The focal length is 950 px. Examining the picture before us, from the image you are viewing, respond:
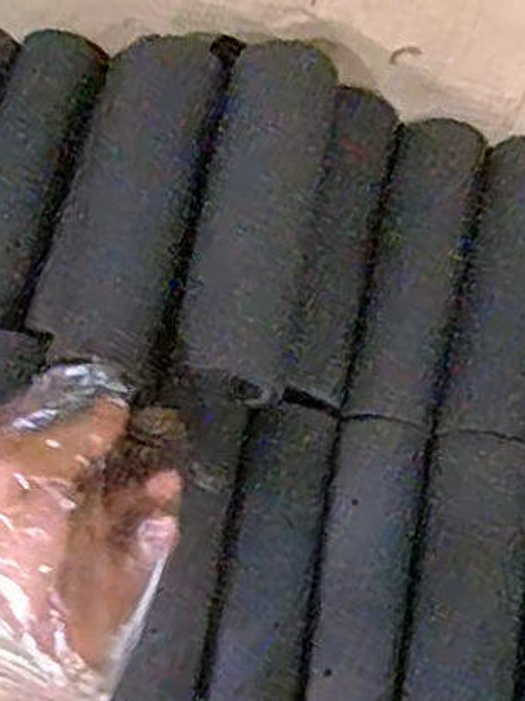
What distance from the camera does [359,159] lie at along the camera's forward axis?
1.744 feet

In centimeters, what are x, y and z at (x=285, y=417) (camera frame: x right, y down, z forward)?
(1.1, 3.4, 48.8)

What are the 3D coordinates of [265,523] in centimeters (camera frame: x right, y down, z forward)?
(0.1, 8.7, 47.4)

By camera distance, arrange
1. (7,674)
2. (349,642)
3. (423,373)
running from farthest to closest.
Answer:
(423,373) > (349,642) > (7,674)

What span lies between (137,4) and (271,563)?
0.997ft

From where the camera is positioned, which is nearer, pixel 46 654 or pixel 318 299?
pixel 46 654

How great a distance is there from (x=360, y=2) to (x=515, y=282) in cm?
16.6

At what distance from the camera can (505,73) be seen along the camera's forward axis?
0.525 m

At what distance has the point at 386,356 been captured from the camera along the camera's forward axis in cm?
51.2

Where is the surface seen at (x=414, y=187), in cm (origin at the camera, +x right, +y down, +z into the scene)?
(8.2, -8.7, 53.9)

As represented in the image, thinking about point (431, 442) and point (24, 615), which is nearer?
point (24, 615)

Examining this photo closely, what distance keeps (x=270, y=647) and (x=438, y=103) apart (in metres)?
0.309

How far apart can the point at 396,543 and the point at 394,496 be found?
0.024 m

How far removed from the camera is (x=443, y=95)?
54.6cm

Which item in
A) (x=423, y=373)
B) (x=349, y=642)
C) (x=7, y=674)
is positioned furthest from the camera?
(x=423, y=373)

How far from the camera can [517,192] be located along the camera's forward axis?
1.805 feet

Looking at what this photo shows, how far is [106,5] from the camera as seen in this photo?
0.529m

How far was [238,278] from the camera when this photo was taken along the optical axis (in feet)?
1.605

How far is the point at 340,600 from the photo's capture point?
469 millimetres

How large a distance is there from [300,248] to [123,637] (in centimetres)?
22.9

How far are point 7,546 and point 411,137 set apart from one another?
32.9 cm

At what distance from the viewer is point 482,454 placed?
0.500m

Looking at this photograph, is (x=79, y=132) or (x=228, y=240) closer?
(x=228, y=240)
